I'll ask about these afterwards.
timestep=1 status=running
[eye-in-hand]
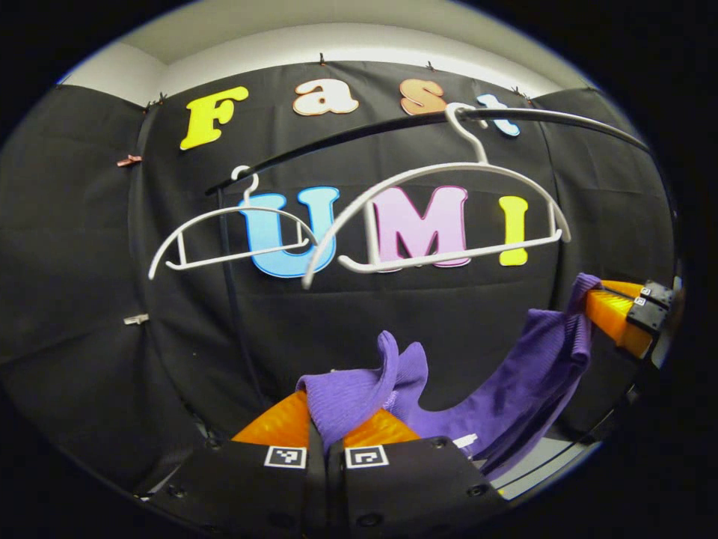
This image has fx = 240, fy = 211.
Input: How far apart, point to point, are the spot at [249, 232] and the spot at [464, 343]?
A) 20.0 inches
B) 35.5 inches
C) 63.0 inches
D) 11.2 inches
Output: B)
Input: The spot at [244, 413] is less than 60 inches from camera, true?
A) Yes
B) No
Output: A)
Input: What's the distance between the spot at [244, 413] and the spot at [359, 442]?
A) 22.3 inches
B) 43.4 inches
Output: B)
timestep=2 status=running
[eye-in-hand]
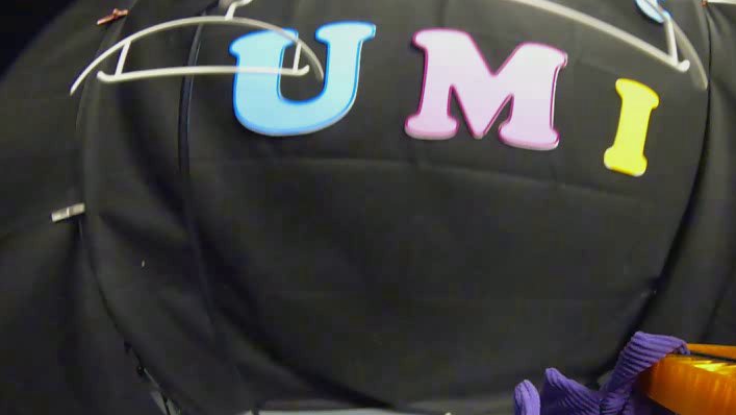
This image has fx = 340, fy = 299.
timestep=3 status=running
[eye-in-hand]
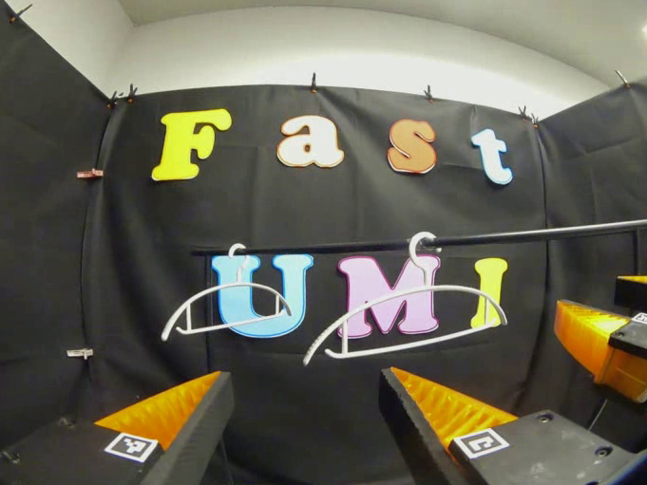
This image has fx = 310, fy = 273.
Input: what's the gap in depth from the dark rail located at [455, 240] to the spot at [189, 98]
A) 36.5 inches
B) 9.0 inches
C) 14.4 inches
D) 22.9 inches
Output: D)
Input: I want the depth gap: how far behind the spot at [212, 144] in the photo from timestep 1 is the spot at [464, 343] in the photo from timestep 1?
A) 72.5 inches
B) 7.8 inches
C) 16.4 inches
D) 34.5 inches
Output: B)
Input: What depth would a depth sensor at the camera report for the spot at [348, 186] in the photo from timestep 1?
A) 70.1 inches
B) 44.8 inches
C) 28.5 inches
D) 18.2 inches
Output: C)
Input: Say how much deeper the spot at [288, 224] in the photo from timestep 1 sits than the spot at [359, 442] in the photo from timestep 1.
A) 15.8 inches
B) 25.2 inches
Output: B)
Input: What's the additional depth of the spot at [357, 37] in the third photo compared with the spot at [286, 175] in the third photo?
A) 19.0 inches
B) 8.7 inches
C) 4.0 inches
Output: A)
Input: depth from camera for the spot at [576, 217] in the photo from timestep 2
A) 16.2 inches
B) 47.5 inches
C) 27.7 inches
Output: C)
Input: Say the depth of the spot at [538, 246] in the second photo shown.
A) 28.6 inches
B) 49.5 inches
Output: A)
